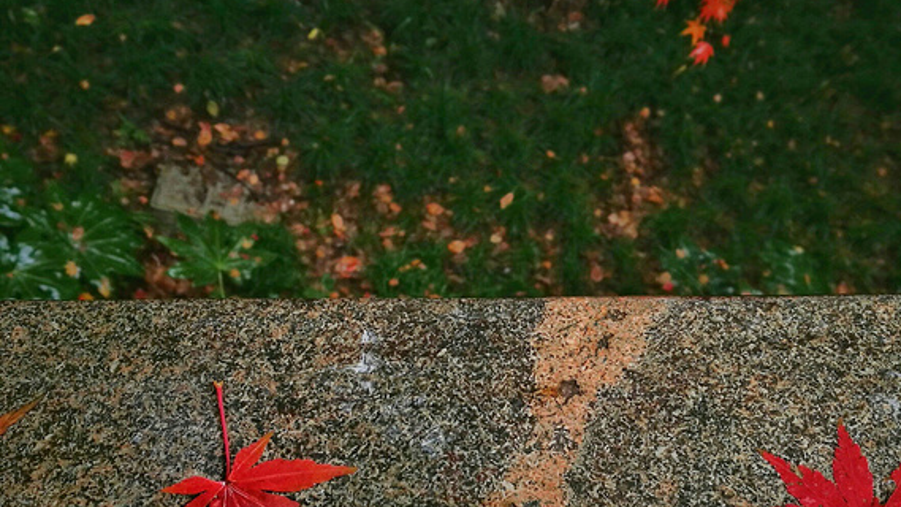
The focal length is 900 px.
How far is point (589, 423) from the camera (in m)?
1.241
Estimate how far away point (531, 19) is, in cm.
221.2
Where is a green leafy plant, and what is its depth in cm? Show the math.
Location: (235, 257)
Edge pixels: (159, 240), (301, 270)
Span in the image = sqrt((301 - 159)^2 + (270 - 240)^2) = 145 px
Real span: about 30.0 cm
Depth = focal length * real span / span in the image = 900 * 30.0 / 145 = 186.2 cm
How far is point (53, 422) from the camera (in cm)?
123.6
